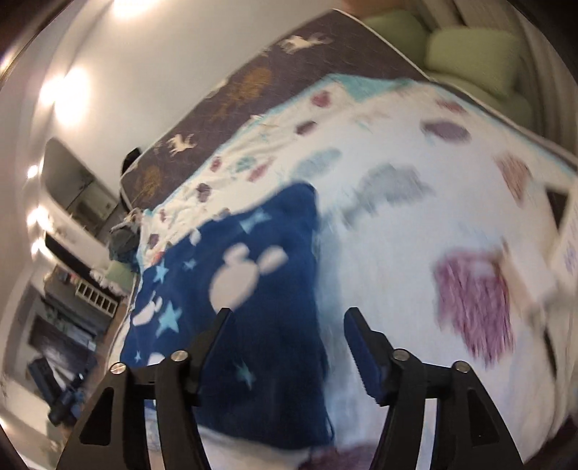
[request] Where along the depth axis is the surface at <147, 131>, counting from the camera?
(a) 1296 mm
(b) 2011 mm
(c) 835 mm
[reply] (a)
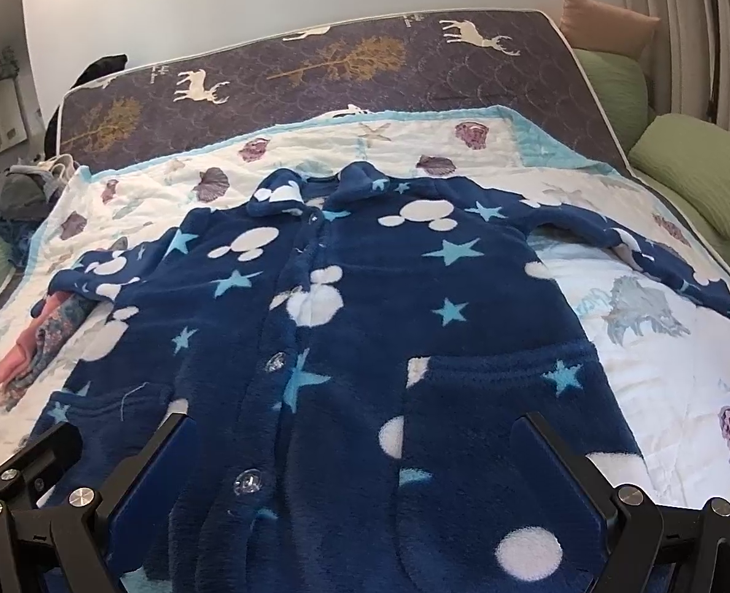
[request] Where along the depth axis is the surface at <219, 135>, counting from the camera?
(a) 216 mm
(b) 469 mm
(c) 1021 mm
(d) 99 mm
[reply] (c)
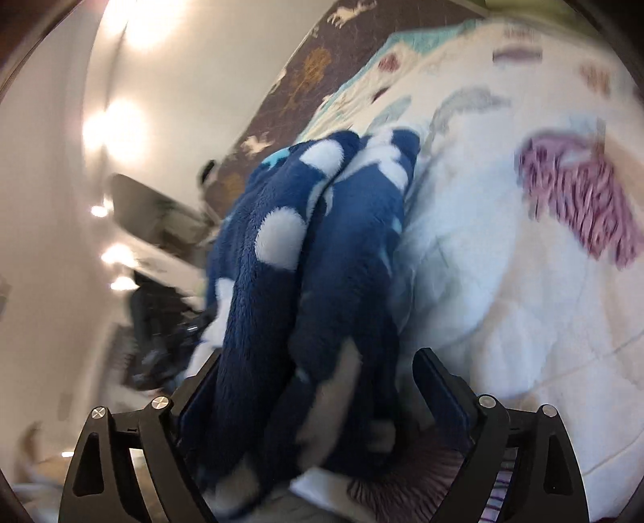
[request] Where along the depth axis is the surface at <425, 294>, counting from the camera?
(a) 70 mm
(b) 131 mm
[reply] (b)
